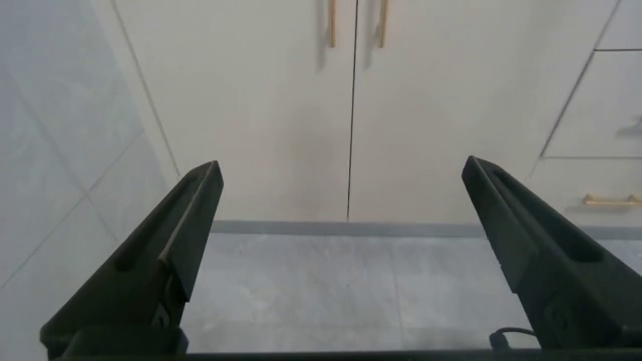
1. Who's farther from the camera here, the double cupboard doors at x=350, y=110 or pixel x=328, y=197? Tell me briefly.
That would be pixel x=328, y=197.
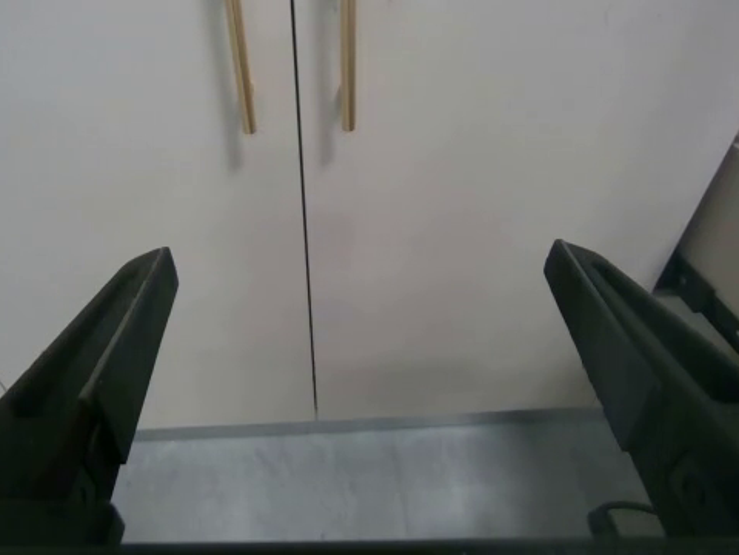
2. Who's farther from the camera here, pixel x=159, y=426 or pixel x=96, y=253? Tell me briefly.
That would be pixel x=159, y=426.
